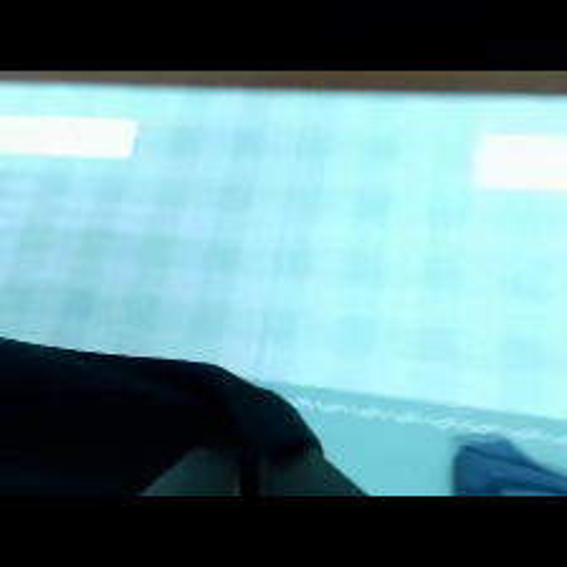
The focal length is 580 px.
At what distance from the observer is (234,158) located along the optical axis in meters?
0.680

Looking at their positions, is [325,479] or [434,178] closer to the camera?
[325,479]

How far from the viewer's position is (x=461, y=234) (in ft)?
1.985

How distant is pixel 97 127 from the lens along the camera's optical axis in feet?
2.383

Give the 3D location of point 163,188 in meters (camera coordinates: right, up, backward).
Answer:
(-0.098, 0.149, -0.684)

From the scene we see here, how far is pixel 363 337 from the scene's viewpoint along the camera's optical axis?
1.928 ft

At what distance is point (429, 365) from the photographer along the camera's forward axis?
0.566m

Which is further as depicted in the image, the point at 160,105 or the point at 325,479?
the point at 160,105

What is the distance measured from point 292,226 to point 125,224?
196 mm

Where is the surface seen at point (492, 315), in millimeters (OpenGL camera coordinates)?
(243, 0, -573)

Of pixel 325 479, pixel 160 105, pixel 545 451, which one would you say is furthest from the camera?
pixel 160 105

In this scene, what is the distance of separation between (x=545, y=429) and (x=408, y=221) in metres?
0.244

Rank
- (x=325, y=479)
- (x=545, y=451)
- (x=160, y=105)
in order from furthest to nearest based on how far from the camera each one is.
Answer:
(x=160, y=105), (x=545, y=451), (x=325, y=479)

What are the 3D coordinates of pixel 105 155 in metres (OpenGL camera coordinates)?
(-0.173, 0.196, -0.712)

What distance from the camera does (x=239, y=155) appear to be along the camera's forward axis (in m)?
0.680

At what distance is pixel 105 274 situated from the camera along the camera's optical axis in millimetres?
661

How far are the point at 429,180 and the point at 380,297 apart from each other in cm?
14.4

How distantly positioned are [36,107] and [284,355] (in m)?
0.466

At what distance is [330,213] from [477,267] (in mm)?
162

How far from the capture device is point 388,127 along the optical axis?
65.7cm

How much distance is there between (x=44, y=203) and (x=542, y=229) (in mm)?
560

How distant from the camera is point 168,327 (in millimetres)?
627

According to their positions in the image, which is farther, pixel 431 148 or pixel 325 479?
pixel 431 148
